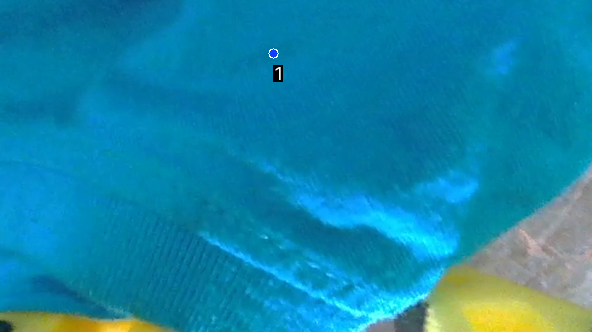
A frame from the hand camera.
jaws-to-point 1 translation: left: 0.3 centimetres, up: 5.1 centimetres and back: 1.1 centimetres
